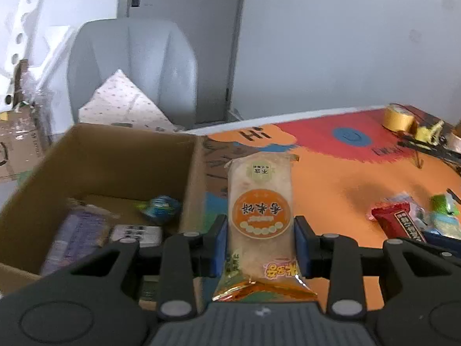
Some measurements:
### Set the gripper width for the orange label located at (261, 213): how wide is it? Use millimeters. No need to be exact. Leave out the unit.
30

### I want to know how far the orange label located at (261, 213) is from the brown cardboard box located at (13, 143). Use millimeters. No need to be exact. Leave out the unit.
1674

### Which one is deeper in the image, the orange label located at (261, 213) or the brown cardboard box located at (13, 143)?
brown cardboard box

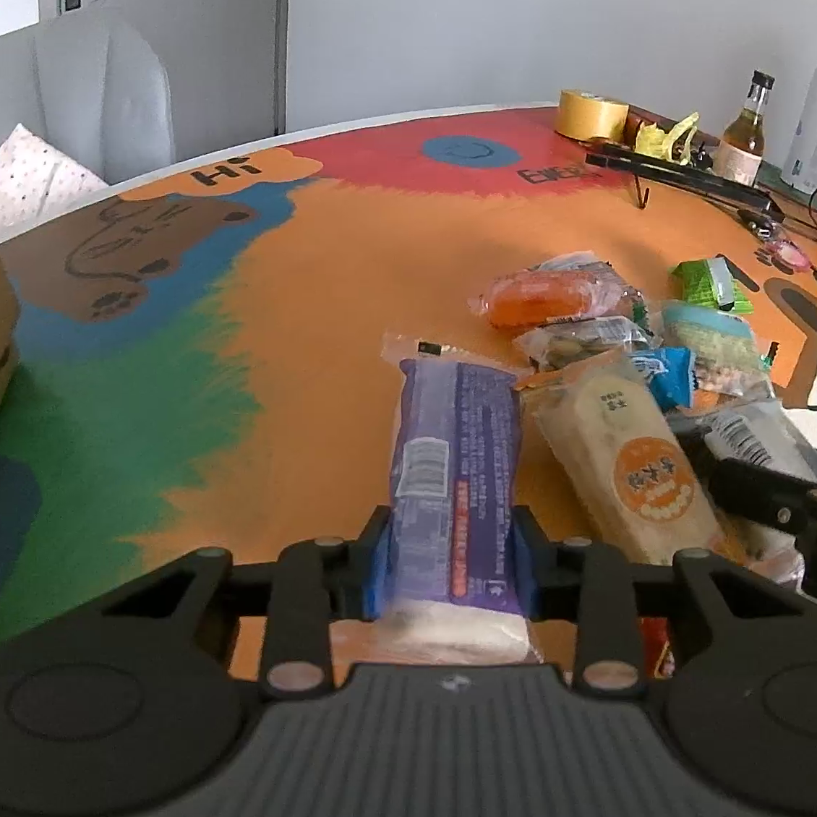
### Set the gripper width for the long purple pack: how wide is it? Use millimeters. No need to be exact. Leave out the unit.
35

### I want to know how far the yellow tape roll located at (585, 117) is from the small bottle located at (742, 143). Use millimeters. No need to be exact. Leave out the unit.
176

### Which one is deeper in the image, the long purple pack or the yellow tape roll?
yellow tape roll

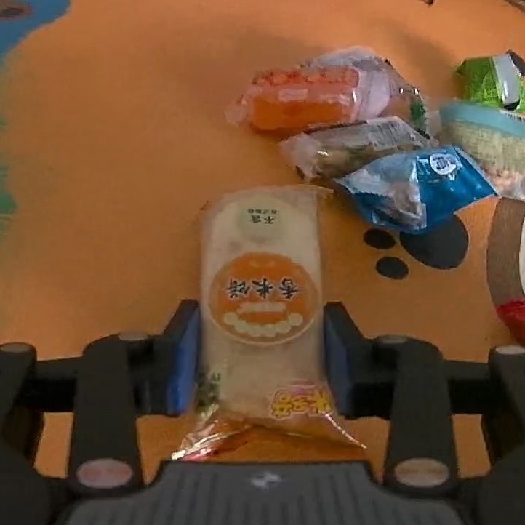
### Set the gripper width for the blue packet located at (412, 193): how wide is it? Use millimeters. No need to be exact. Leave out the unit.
32

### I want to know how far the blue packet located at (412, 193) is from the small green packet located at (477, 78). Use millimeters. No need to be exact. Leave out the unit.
134

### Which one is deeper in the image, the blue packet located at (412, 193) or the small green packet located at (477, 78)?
small green packet

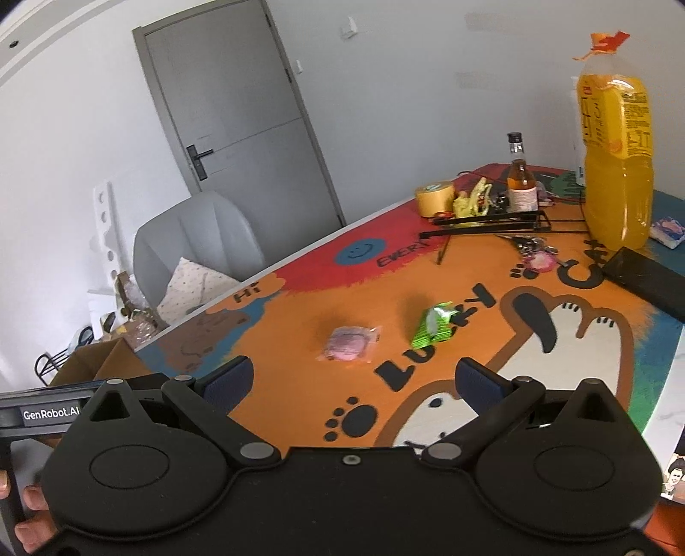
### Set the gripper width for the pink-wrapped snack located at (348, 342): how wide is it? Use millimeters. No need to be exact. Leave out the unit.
50

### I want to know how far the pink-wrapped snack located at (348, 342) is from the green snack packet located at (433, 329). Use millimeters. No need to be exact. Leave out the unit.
90

